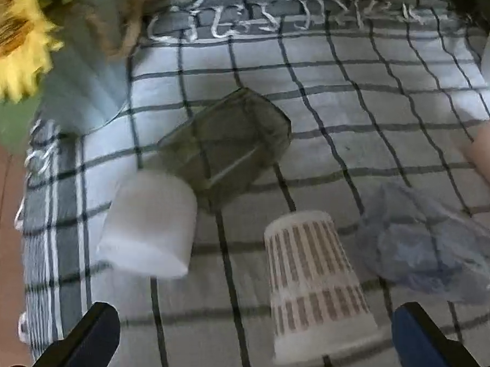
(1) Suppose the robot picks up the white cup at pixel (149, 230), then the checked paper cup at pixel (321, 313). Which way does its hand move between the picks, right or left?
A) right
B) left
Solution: A)
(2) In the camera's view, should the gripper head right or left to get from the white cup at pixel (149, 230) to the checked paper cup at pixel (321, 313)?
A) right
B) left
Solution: A)
